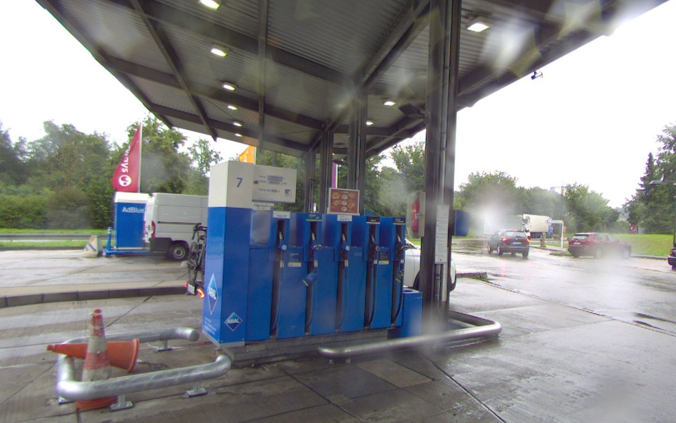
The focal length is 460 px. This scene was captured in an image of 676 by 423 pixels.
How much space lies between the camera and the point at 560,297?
9374 millimetres

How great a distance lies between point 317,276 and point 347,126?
757 cm

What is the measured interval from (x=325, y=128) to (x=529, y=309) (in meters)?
11.8

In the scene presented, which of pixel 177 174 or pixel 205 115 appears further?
pixel 177 174

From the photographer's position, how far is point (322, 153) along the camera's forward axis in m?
17.9

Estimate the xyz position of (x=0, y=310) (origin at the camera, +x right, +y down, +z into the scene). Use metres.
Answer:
(-5.13, 1.46, 7.19)

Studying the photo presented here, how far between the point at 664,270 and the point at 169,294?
694 inches

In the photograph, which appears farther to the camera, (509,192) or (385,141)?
(509,192)

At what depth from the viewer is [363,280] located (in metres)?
5.54

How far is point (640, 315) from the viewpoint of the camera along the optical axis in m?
7.55

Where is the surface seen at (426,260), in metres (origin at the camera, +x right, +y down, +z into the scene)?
(1.25, 0.66, 6.41)

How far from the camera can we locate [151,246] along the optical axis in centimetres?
1705

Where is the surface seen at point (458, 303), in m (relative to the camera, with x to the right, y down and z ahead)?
(2.24, 1.63, 8.38)

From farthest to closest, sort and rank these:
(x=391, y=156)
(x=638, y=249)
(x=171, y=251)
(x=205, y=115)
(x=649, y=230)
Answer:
(x=391, y=156) → (x=649, y=230) → (x=638, y=249) → (x=205, y=115) → (x=171, y=251)

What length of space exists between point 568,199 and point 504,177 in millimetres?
11311

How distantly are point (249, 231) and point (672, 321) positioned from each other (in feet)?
23.0

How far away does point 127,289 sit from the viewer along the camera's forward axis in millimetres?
8964

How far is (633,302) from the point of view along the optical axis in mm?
8978

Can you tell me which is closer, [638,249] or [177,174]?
[638,249]

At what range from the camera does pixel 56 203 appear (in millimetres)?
38540

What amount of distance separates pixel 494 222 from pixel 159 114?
148ft

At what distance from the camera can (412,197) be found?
6318mm

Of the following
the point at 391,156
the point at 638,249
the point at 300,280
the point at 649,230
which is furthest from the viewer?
the point at 391,156
